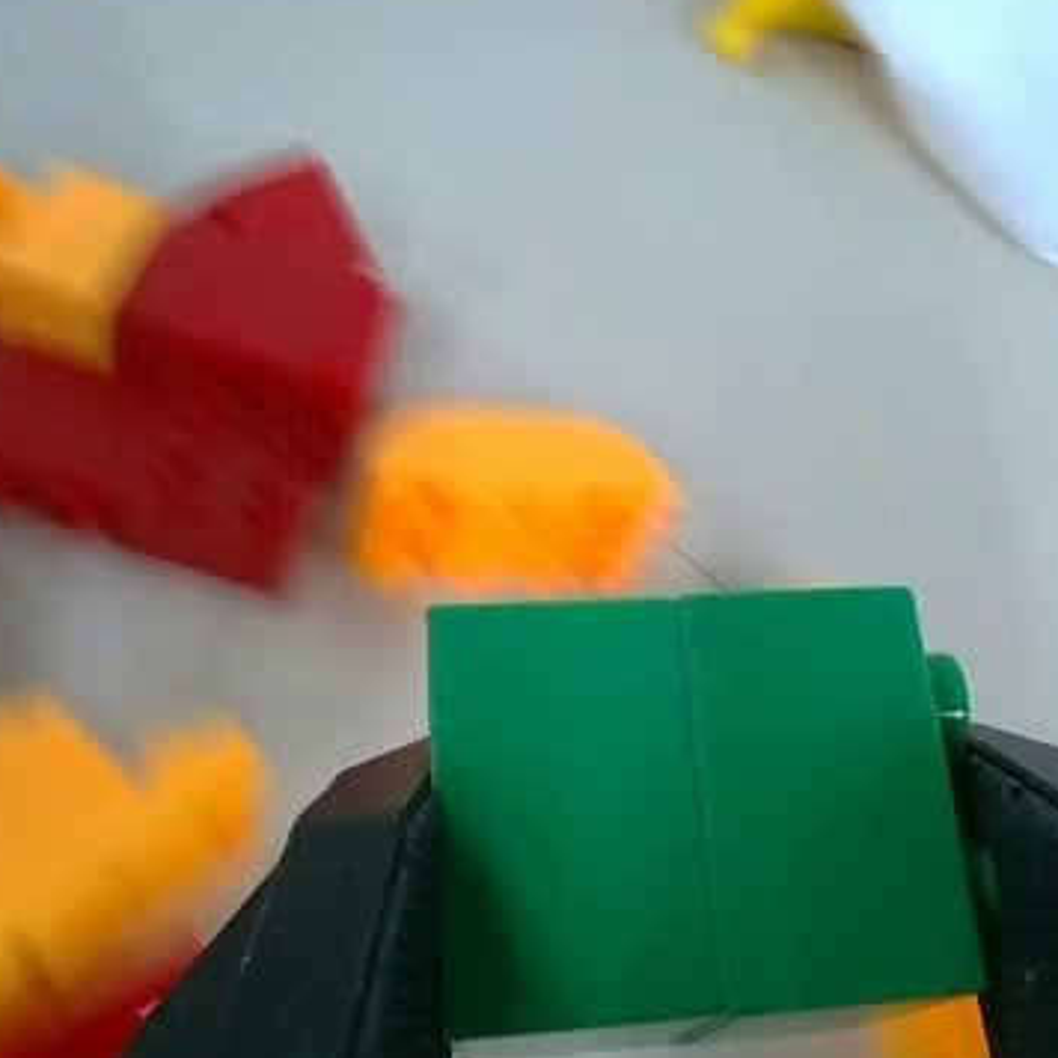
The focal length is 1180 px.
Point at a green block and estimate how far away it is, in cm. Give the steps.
Position in the image: (699, 803)
Opposite edges: (695, 599), (714, 1026)
Size in pixels = √((714 − 695)² + (1026 − 599)²) = 427 px
True size ≈ 3.3 cm
Distance = focal length × true size / size in pixels = 1180 × 3.3 / 427 = 9.1 cm
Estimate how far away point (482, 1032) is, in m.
0.083
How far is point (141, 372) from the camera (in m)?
0.204
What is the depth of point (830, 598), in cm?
9.8
